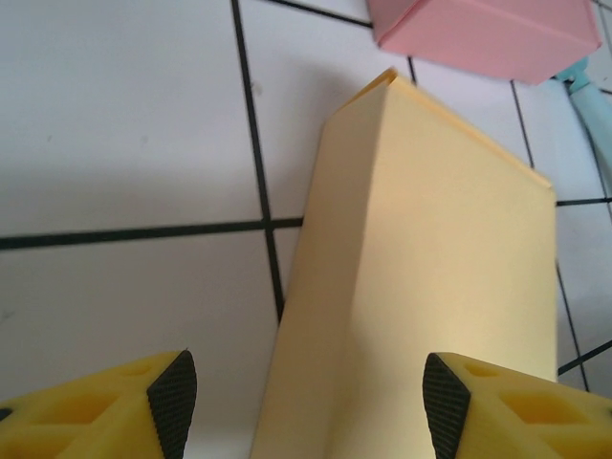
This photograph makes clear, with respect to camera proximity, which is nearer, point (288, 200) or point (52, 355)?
point (52, 355)

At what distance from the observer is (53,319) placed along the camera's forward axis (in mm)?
104

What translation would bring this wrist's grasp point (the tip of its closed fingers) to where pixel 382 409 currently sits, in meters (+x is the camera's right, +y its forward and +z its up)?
(0.020, 0.011, -0.015)

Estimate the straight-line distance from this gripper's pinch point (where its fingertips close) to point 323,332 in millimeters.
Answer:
21

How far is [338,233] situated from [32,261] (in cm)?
9.0

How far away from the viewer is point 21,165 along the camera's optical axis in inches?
4.21

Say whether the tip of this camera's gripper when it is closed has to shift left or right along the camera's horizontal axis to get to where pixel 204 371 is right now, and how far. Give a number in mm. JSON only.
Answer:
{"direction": "left", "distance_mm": 34}

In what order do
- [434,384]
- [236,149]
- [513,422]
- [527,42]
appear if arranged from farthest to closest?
[527,42] > [236,149] > [434,384] > [513,422]

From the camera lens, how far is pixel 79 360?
0.345 ft

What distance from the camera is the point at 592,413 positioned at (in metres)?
0.062

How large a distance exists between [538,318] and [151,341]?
0.144m

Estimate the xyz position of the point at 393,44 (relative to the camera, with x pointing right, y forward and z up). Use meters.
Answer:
(0.045, 0.191, 0.095)

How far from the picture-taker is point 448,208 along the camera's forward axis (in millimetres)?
133

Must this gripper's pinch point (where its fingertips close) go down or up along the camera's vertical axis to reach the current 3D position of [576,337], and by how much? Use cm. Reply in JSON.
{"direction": "down", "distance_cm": 3.3}

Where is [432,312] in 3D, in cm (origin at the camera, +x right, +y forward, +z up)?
(4.1, 12.1, -2.6)

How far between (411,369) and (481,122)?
6.88 inches

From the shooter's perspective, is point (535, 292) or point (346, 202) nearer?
point (346, 202)

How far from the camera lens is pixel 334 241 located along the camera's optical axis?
12.7cm

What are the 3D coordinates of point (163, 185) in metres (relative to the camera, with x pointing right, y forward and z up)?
(-0.047, 0.126, 0.015)

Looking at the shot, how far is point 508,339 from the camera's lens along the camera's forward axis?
0.452ft

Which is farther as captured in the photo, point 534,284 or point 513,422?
point 534,284

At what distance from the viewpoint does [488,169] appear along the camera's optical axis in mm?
150

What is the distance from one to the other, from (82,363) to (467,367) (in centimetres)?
10.1

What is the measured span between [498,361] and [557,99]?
247 mm

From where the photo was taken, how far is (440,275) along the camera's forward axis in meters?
0.126

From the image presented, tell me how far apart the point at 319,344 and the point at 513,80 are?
24.3 cm

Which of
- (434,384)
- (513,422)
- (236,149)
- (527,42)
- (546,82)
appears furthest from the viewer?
(546,82)
